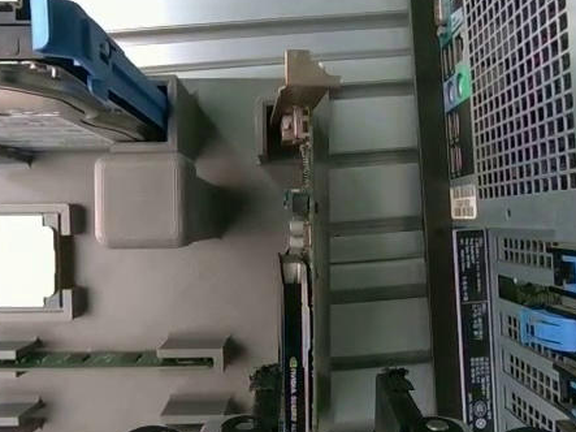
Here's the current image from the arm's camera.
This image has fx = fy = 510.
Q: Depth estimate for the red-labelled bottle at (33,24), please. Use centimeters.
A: no red-labelled bottle in view
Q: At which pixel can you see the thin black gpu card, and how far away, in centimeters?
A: (294,361), 21.9 centimetres
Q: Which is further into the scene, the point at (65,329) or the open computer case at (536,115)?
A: the point at (65,329)
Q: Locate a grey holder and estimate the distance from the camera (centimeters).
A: (147,198), 15.5 centimetres
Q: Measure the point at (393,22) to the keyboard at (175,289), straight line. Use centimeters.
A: can't see any keyboard
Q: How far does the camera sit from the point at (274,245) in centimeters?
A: 29.6 centimetres
